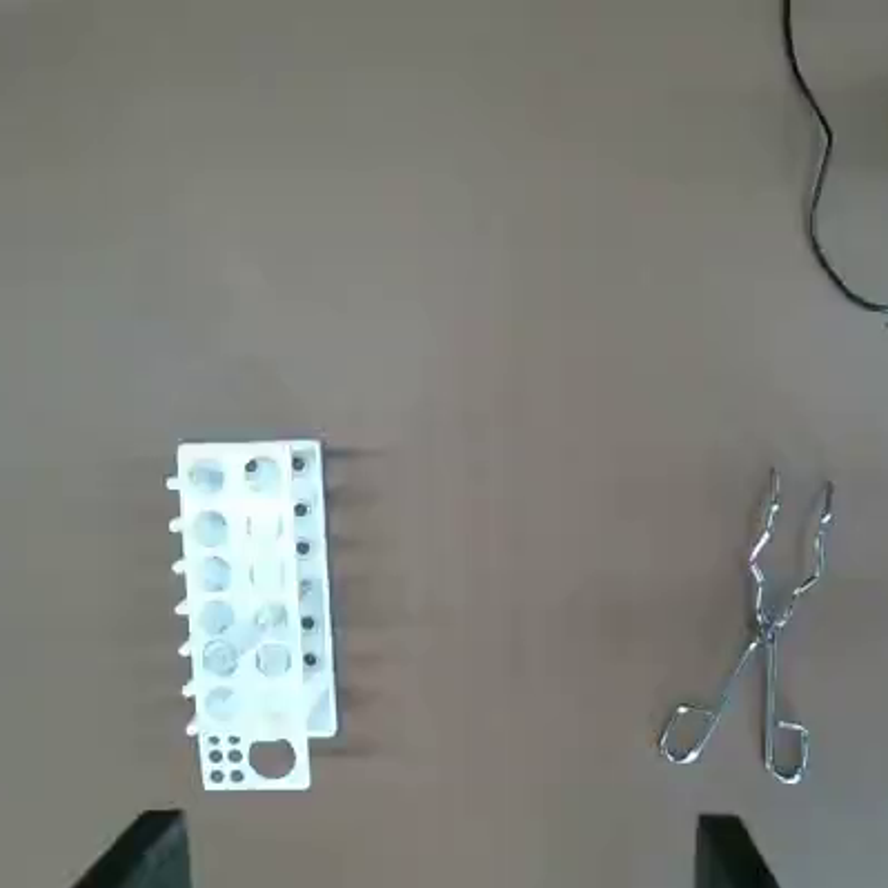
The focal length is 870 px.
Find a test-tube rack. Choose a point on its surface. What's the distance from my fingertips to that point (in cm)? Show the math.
Where the fingertips would meet: pixel (447, 826), depth ≈ 15.6 cm
Test-tube rack: pixel (250, 617), depth ≈ 54.4 cm
Ahead = object depth − fingertip depth = 54.4 − 15.6 = 38.8 cm
Right of the fingertips ≈ -14.5 cm
Down from the fingertips ≈ -0.6 cm
Distance = √(ahead² + right² + down²) = √(38.8² + (-14.5)² + (-0.6)²) = 41.4 cm
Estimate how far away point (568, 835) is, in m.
0.663
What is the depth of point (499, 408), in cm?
61.3
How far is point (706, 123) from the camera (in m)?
0.580
